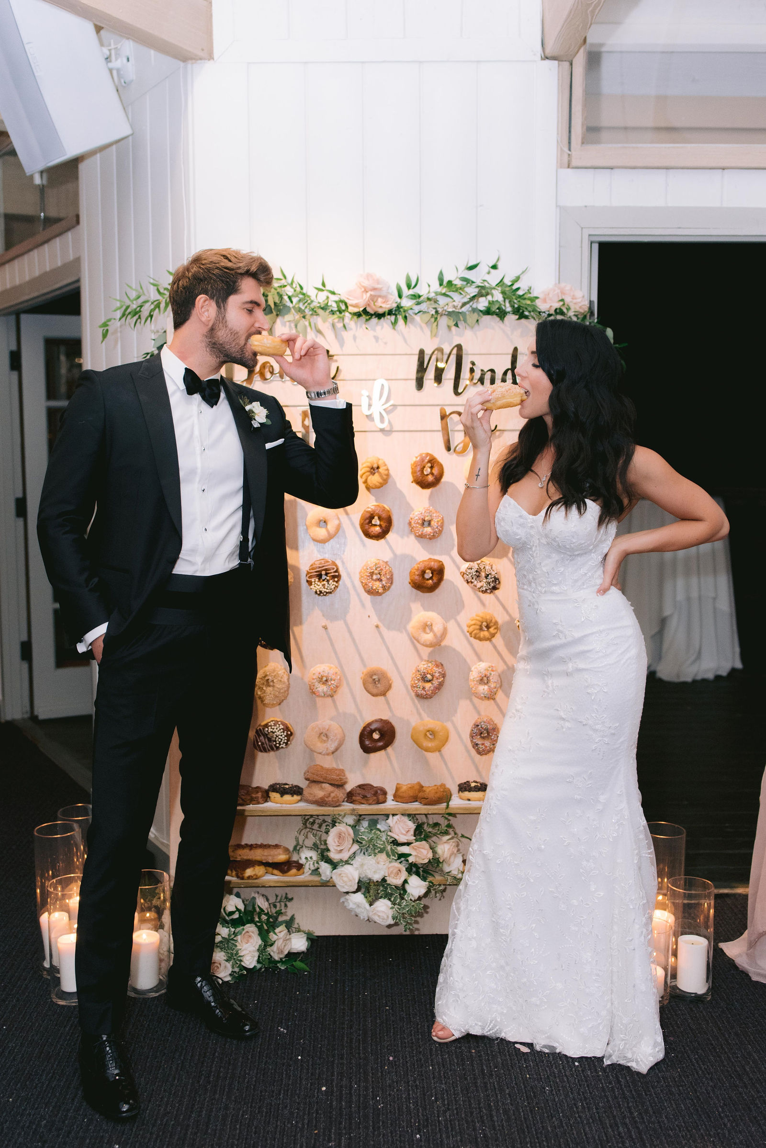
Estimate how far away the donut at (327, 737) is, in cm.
292.6
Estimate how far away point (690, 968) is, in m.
2.656
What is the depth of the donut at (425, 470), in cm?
291.0
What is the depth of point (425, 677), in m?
2.936
